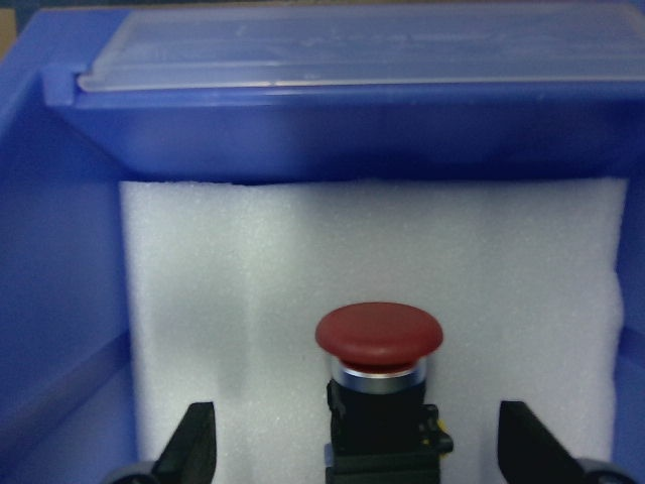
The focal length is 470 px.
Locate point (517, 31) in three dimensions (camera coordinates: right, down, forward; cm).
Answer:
(5.3, -5.9, 12.9)

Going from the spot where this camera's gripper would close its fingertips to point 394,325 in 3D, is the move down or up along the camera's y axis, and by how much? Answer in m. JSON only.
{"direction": "up", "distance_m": 0.033}

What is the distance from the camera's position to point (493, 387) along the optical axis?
167 millimetres

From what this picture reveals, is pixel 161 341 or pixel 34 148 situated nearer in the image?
pixel 34 148

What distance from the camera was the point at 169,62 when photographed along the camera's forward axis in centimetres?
12.3

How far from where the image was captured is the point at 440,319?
6.44 inches

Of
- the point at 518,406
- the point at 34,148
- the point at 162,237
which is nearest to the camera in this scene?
the point at 34,148

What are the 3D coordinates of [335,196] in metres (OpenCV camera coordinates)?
(0.003, -0.016, 0.158)

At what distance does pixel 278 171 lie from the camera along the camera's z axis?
0.154 meters

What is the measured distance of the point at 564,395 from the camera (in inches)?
6.58

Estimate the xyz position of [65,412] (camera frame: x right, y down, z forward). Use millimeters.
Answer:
(-72, 47, 129)

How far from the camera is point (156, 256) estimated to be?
160 millimetres

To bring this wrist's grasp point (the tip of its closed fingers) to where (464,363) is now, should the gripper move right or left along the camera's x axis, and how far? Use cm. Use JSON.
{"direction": "right", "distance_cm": 3.7}

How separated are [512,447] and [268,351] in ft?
0.271

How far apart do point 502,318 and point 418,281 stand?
32mm

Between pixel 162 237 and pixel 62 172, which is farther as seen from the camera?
pixel 162 237

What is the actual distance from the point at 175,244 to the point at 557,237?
0.130 metres

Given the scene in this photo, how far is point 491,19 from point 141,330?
0.488ft

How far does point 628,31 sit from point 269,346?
0.474ft

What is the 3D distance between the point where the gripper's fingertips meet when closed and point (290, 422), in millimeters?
27

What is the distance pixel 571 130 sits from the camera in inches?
5.26

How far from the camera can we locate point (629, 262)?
156 mm

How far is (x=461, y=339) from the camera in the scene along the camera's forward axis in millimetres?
165

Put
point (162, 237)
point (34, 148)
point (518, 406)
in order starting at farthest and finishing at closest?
point (162, 237) > point (518, 406) > point (34, 148)

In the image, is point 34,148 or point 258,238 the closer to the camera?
point 34,148

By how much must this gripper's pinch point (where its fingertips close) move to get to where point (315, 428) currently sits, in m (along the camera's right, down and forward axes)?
(-0.016, 0.009, 0.009)

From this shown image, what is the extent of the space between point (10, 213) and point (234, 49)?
0.068 metres
